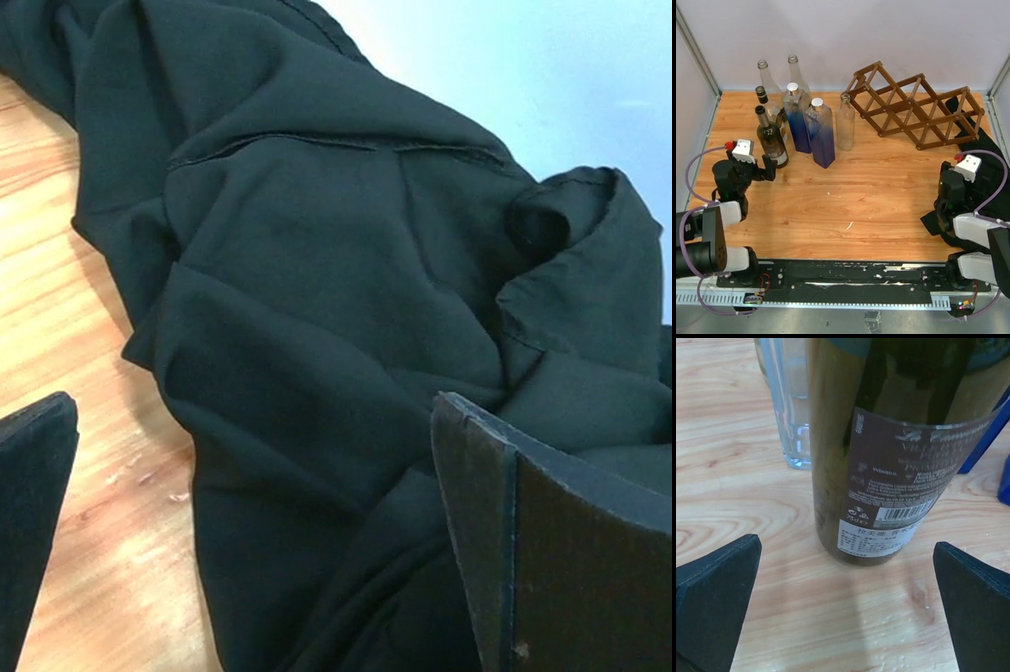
How far is it, along the gripper's heading, from the fingertips to the crumpled black cloth at column 319, row 280?
[1] 11.4 cm
[2] 6.3 cm
[2] 6.3 cm
hand lined up w/ the crumpled black cloth at column 319, row 280 to within 1.4 cm?
[1] No
[2] Yes
[1] No
